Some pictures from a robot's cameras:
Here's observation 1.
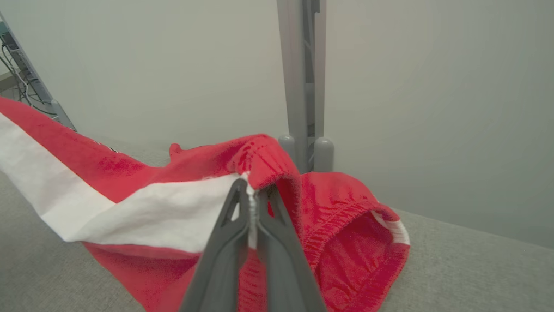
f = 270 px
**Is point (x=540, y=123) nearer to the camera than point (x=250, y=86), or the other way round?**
point (x=540, y=123)

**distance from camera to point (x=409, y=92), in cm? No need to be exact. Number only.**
39

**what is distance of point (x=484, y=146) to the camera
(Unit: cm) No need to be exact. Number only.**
39

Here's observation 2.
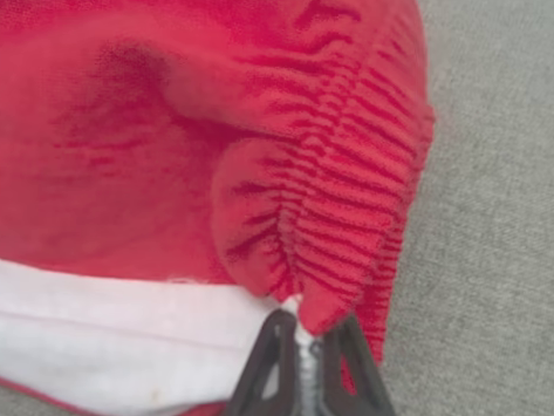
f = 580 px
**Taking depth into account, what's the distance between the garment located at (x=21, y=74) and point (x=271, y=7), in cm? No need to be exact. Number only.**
5

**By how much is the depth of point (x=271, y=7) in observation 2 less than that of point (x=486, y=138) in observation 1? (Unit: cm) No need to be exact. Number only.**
28

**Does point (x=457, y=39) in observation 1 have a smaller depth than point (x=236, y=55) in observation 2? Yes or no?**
no

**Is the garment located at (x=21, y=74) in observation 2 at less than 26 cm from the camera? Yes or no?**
yes

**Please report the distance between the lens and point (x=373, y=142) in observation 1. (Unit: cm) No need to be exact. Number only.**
47

